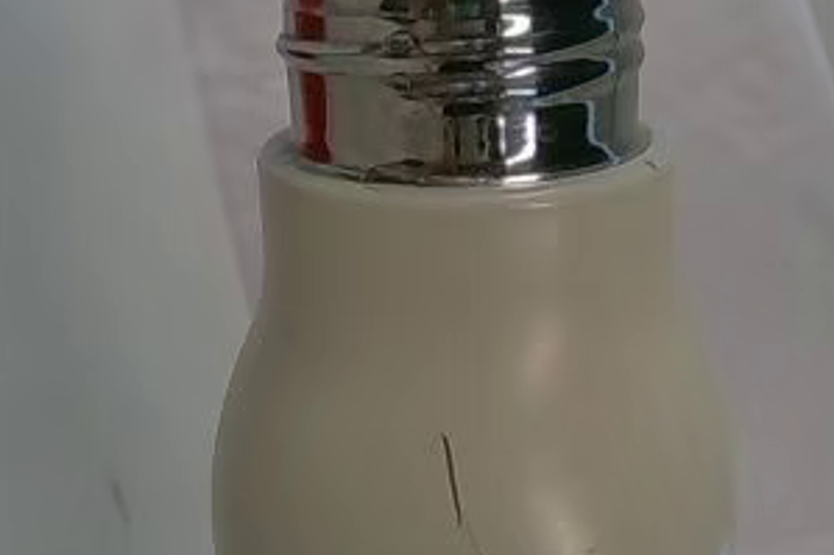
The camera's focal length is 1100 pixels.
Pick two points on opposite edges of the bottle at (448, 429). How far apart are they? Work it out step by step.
True size: about 6.3 cm
Edge pixels: (218, 441), (720, 415)
Apparent size = sqrt((720 - 218)^2 + (441 - 415)^2) = 503 px
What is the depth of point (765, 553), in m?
0.523
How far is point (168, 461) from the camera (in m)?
0.407
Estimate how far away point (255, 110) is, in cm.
60.2
